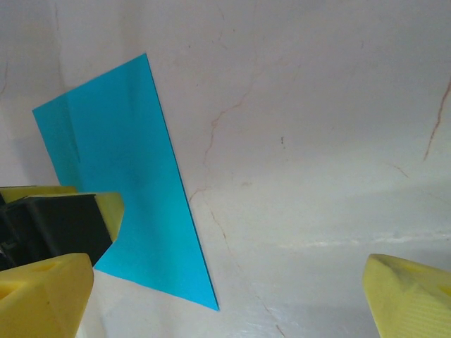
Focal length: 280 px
required lateral move for the paper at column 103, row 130: left
fingertips to the paper along approach axis: 14.8 cm
